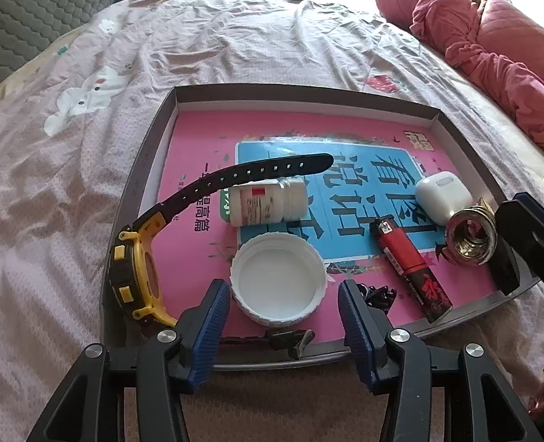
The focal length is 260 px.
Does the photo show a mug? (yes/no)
No
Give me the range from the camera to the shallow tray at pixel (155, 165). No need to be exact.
Around 178 mm
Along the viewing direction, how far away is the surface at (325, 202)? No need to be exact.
Around 180 mm
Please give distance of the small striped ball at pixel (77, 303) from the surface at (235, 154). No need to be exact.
There isn't a small striped ball in this view.
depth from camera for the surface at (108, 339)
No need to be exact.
Around 91 mm
